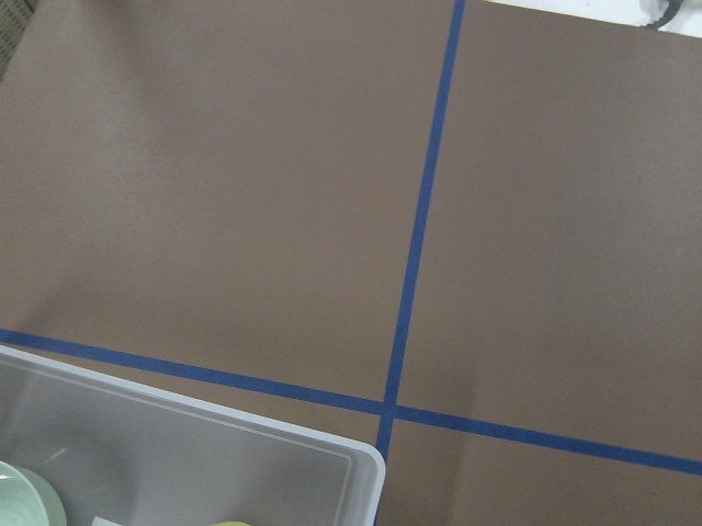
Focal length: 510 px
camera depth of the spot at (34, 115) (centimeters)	45.2
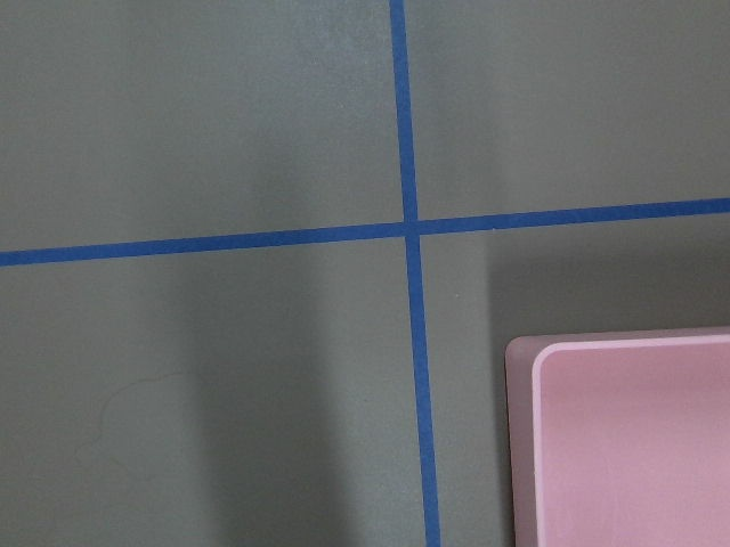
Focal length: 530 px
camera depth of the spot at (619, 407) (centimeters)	35.7
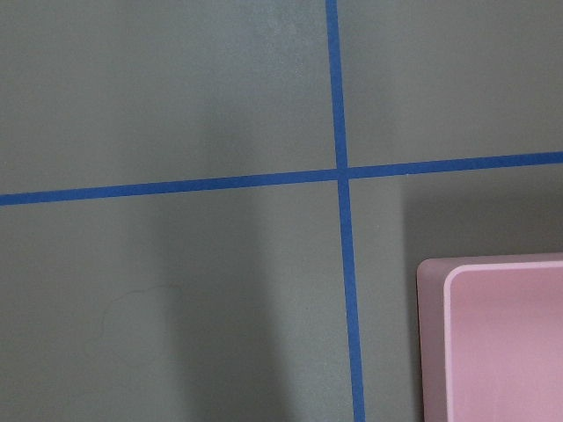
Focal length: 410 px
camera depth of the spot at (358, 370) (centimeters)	36.2
